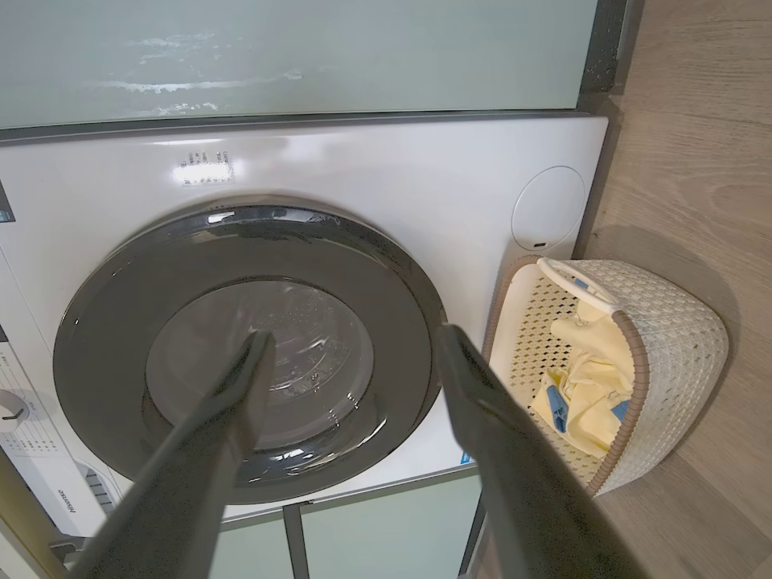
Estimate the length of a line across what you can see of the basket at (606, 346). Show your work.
True size: about 24.1 cm
Endpoints: (535, 255), (679, 438)
Size in the image = sqrt((679 - 535)^2 + (438 - 255)^2) = 233 px
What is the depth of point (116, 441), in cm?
49.1
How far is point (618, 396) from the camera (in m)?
0.442
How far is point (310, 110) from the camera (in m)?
0.385
